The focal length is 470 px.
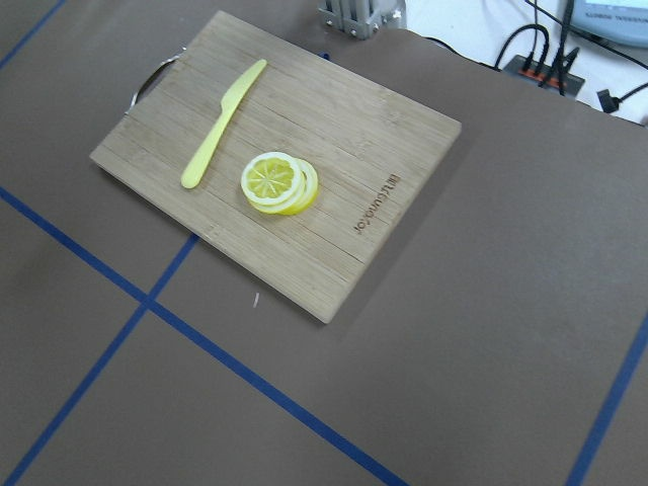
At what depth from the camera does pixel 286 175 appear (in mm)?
454

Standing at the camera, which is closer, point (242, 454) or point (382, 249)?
point (242, 454)

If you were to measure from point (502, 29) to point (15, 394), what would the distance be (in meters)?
0.723

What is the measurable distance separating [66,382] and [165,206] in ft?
0.639

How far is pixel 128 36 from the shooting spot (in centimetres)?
60.7

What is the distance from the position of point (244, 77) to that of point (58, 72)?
10.53 inches

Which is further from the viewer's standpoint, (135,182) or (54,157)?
(54,157)

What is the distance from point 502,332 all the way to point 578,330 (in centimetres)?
6.2

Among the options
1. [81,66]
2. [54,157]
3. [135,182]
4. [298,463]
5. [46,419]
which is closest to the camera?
[298,463]

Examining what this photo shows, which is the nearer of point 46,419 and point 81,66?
point 46,419

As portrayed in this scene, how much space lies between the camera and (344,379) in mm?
411

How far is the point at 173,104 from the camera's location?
532mm

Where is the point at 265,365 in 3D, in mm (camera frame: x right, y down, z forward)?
(-54, 112, 426)

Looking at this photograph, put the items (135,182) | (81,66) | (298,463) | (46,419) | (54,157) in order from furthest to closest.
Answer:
(81,66) → (54,157) → (135,182) → (46,419) → (298,463)

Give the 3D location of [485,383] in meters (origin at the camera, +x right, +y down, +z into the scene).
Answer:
(0.134, 0.119, 0.392)

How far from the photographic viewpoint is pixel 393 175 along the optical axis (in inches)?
18.01

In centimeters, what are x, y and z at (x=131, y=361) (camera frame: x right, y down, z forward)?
(-18.5, 11.5, 44.6)

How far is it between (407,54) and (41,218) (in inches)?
17.71

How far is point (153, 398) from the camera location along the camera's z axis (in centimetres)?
43.1

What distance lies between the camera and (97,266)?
49.0cm

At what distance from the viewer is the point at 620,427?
1.199ft

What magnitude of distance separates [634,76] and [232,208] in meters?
0.489

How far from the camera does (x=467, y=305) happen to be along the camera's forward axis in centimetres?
41.7
